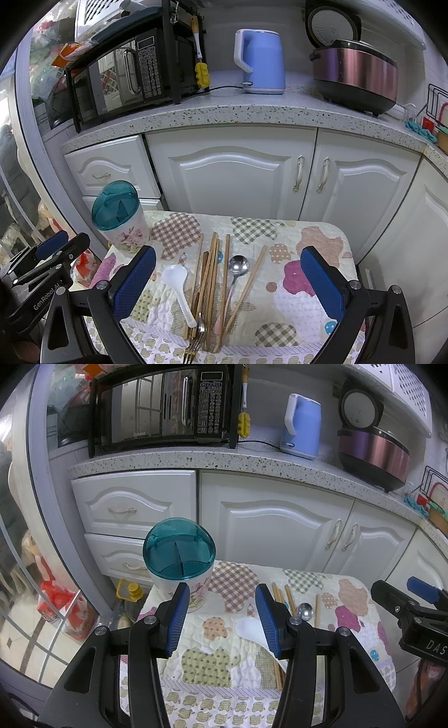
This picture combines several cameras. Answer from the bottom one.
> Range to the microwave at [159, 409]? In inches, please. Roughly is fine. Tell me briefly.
Looks like 14 in.
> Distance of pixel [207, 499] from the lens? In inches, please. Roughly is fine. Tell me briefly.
17 in from the camera.
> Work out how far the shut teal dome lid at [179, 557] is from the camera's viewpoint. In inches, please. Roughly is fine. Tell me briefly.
Close to 12 in.
